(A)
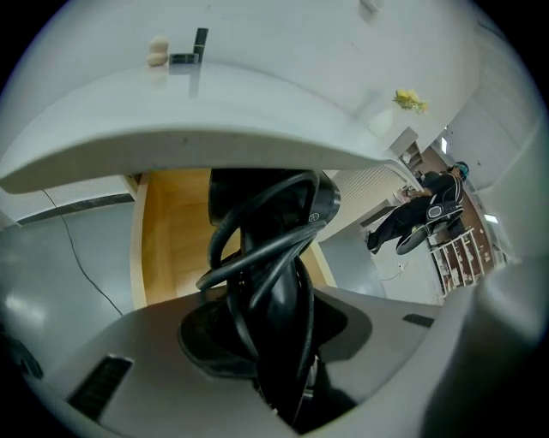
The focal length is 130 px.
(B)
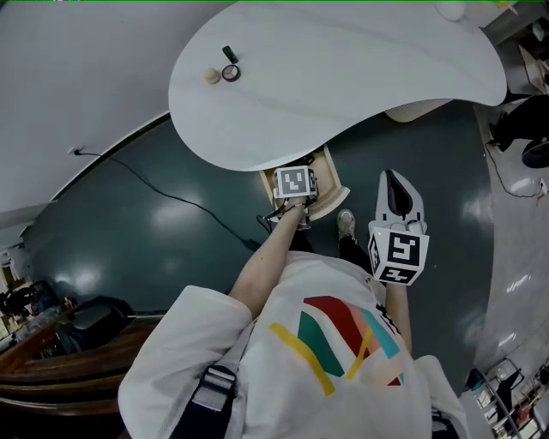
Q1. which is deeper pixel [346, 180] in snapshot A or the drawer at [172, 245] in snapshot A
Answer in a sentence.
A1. Of the pair pixel [346, 180] in snapshot A and the drawer at [172, 245] in snapshot A, the one farther out is pixel [346, 180] in snapshot A.

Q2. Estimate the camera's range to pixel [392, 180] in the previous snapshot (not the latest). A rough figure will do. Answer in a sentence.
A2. The distance from the camera to pixel [392, 180] in the previous snapshot (not the latest) comes out to 424 mm.

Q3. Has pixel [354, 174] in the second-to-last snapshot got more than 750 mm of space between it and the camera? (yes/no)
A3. No.

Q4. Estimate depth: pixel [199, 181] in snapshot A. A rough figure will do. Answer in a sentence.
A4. Pixel [199, 181] in snapshot A is at a depth of 200 mm.

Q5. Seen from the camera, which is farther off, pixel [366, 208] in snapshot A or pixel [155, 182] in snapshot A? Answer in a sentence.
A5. Between pixel [366, 208] in snapshot A and pixel [155, 182] in snapshot A, the one lying at greater depth is pixel [366, 208] in snapshot A.

